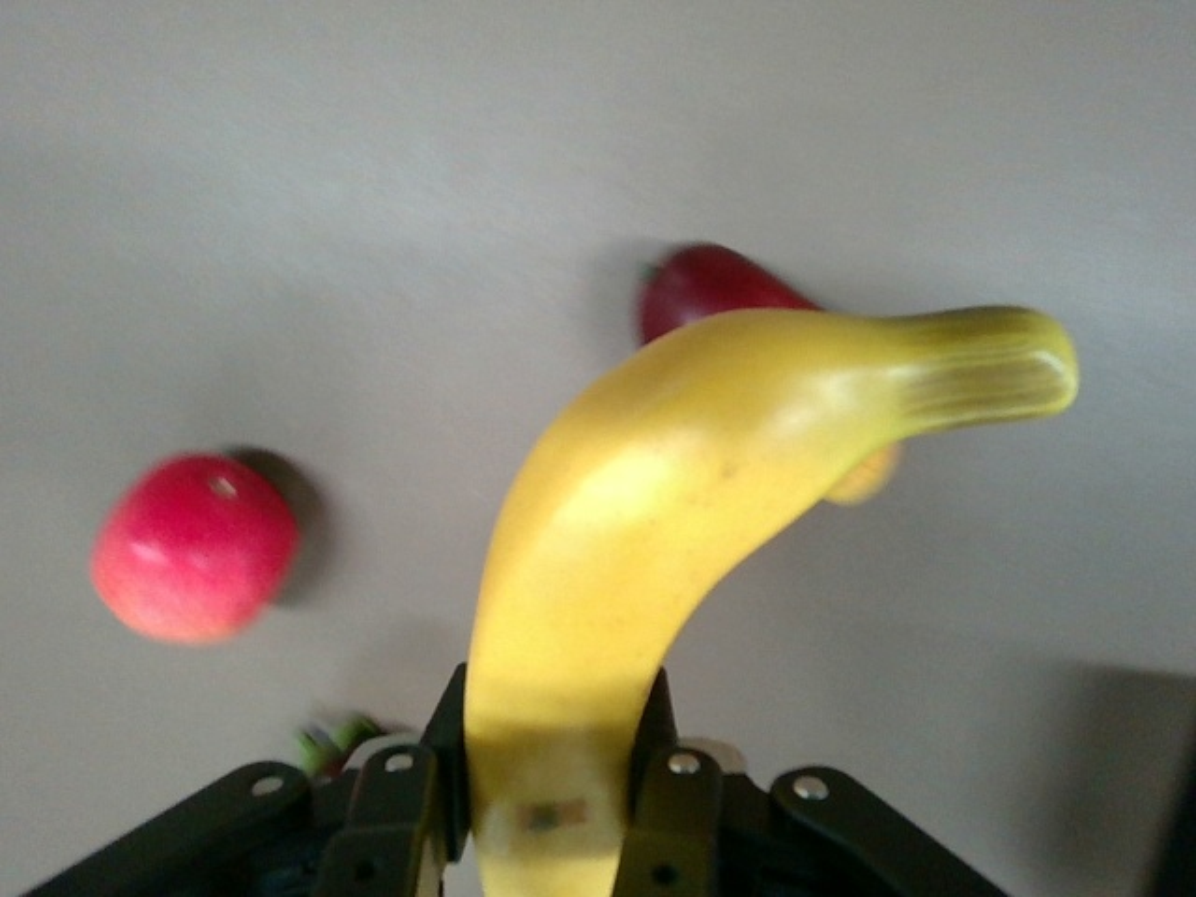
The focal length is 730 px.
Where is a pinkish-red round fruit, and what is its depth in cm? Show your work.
Location: (197, 546)
Edges: (131, 626), (258, 474)
Span in the image = √((258 − 131)² + (626 − 474)²) = 198 px
Physical span ≈ 7.8 cm
Depth = focal length × physical span / span in the image = 730 × 7.8 / 198 = 28.8 cm
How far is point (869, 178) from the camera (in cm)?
29.1
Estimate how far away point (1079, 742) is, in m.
0.348
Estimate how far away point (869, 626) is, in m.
0.340
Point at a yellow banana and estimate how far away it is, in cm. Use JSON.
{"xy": [737, 419], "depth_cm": 10.4}
